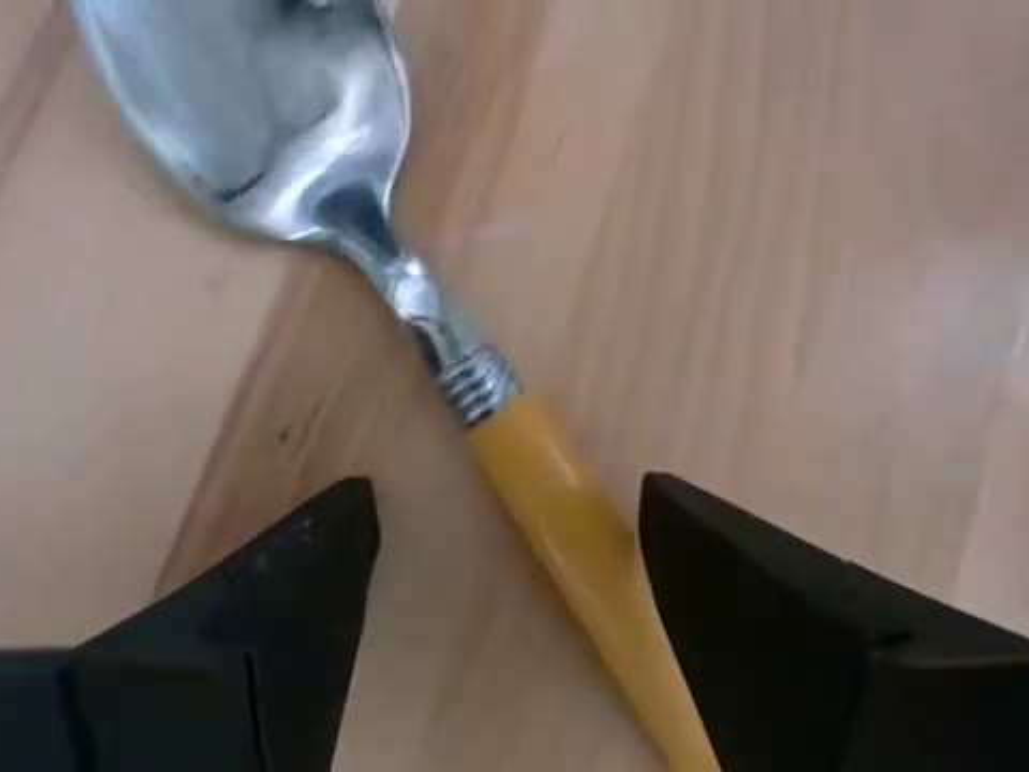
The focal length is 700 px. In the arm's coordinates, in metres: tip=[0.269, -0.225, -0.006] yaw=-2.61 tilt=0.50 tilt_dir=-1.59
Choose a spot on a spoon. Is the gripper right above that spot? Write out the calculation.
Spoon: at (386, 258)
Spot straight below the gripper: (498, 513)
Error right in the picture ≈ -0.019 m
Error up in the picture ≈ 0.038 m
Picture right, in the arm's axes = (cos(yaw), sin(yaw)) = (cos(-2.61), sin(-2.61)) = (-0.862, -0.507)
Picture up, in the arm's axes = (-sin(yaw), cos(yaw)) = (0.507, -0.862)
Move = error right * picture right + error up * picture up = -0.019 * (-0.862, -0.507) + 0.038 * (0.507, -0.862) = (0.036, -0.023) m
Target = tip + move = (0.269, -0.225) + (0.036, -0.023) = (0.305, -0.248) m
Distance to move = sqrt(0.036^2 + (-0.023)^2) = 0.043 m
Lined up (within 0.02 m)? 0.043 >= 0.02, so no
